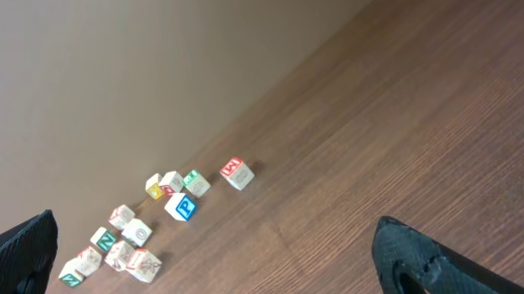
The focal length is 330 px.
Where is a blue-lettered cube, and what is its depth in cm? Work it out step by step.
Position in the image: (181, 204)
Opposite edges: (171, 196), (191, 216)
Size in the image = √((191 - 171)² + (216 - 196)²) = 28 px
Actual size ≈ 4.2 cm
Depth = focal length · actual size / size in the image = 330 · 4.2 / 28 = 49.5 cm
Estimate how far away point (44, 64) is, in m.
0.54
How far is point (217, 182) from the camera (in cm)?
51.4
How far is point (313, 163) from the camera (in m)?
0.40
